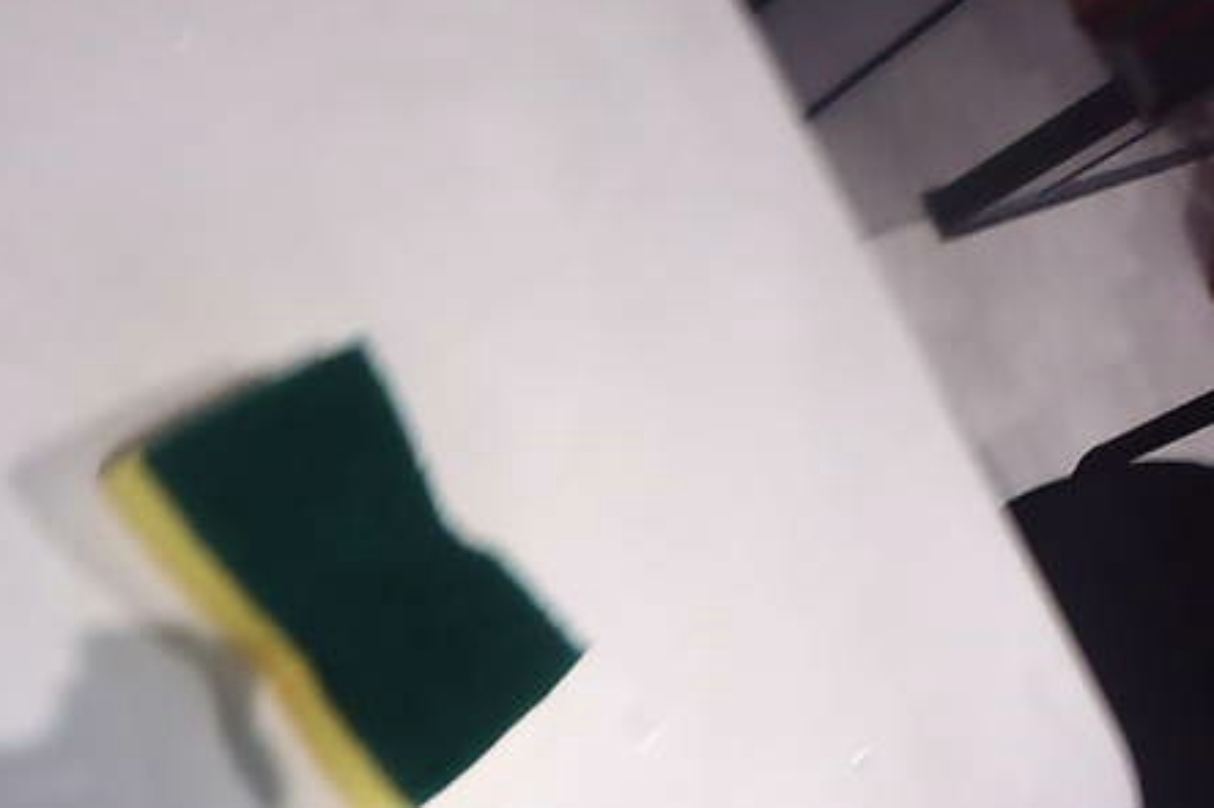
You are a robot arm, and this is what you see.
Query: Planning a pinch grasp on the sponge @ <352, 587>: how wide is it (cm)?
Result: It's about 6.0 cm across.
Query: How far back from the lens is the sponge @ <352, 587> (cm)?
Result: Close to 29.5 cm.
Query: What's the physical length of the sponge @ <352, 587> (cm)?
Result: That's around 10.3 cm.
